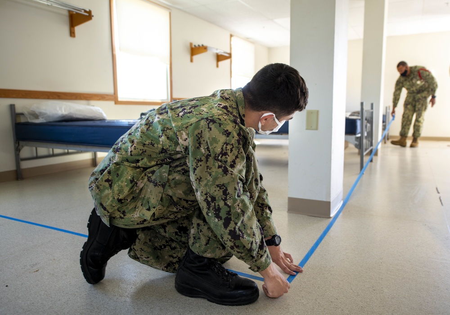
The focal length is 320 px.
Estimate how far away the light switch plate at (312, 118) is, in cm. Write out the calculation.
Opposite edges: (312, 109), (311, 130)
Real size ≈ 12.3 cm
Size in pixels = √((312 - 311)² + (130 - 109)²) = 21 px
Distance from the camera = focal length · real size / size in pixels = 320 · 12.3 / 21 = 187.4 cm
